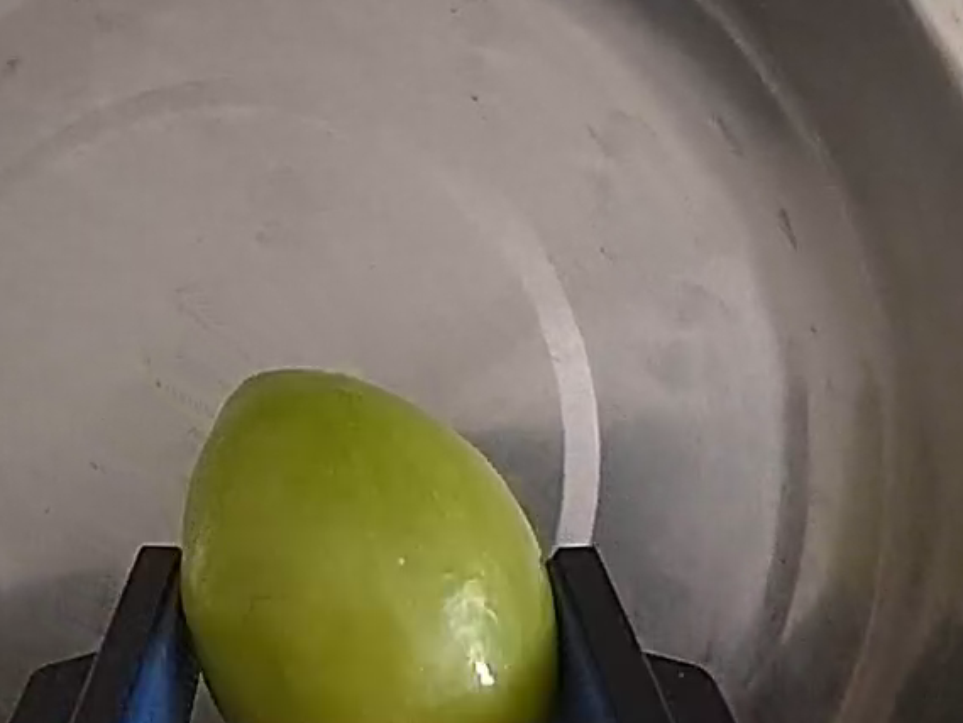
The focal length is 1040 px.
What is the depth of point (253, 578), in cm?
10.2
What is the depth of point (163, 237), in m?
0.157
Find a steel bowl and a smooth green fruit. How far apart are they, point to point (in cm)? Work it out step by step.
Steel bowl: pixel (423, 29), depth: about 15.4 cm
Smooth green fruit: pixel (366, 595), depth: about 9.8 cm
Offset in the image plane: about 7.1 cm
Depth offset = 15.4 - 9.8 = 5.6 cm
Total distance = sqrt(offset in the image plane^2 + depth offset^2) = sqrt(7.1^2 + 5.6^2) = 9.0 cm
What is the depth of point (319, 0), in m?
0.158
